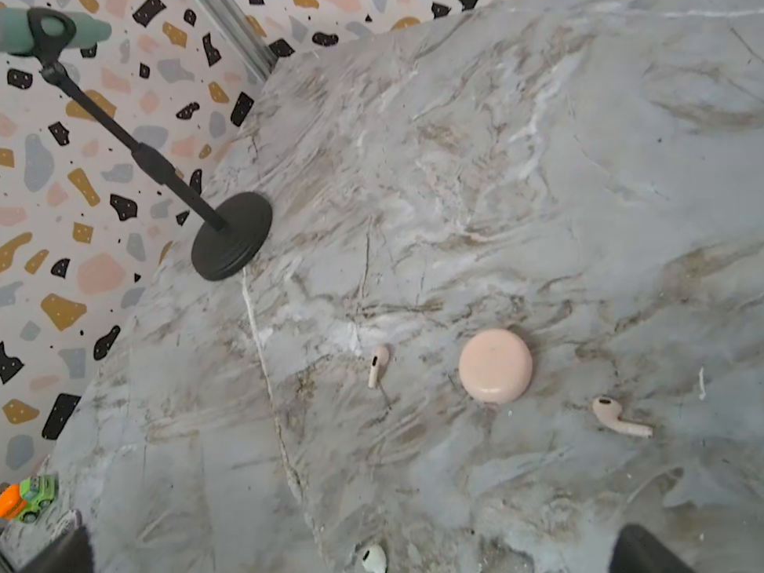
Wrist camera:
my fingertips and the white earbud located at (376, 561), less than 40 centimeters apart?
Yes

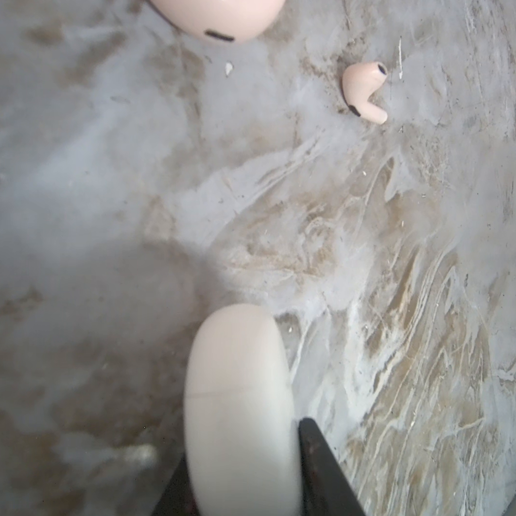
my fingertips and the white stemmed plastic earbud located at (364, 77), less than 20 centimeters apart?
Yes

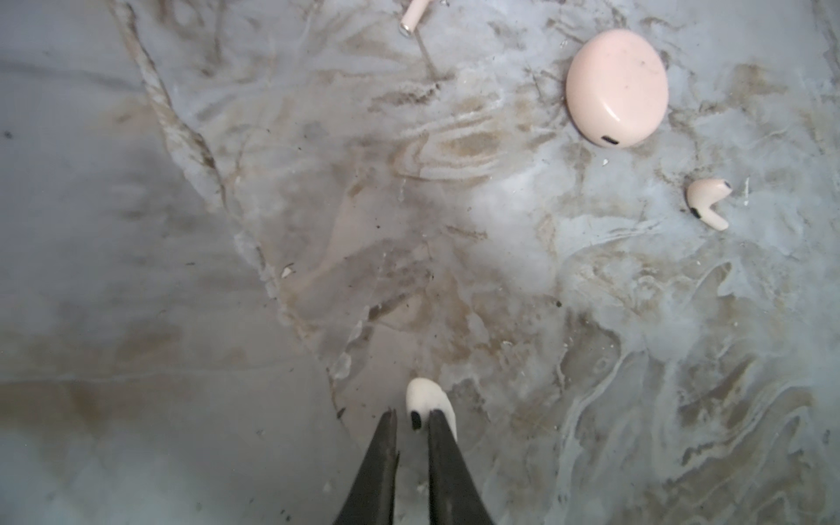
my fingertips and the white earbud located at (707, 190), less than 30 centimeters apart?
Yes

